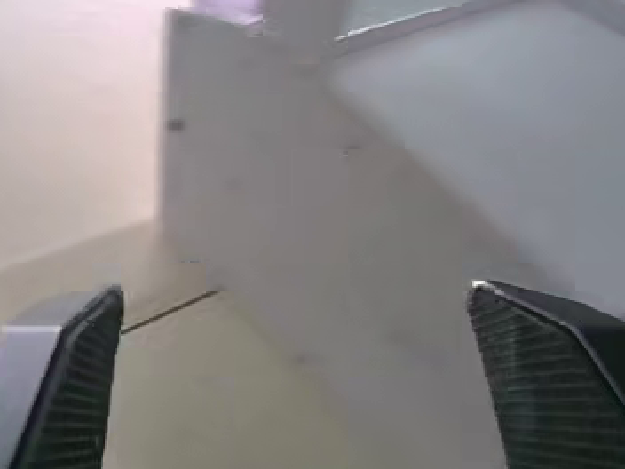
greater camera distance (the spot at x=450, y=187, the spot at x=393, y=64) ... The spot at x=393, y=64.
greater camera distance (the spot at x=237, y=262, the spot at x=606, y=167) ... The spot at x=237, y=262.
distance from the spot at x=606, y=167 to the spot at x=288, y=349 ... 0.136 m.
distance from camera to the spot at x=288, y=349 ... 0.289 m.
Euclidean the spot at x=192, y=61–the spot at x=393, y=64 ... 0.072 m.
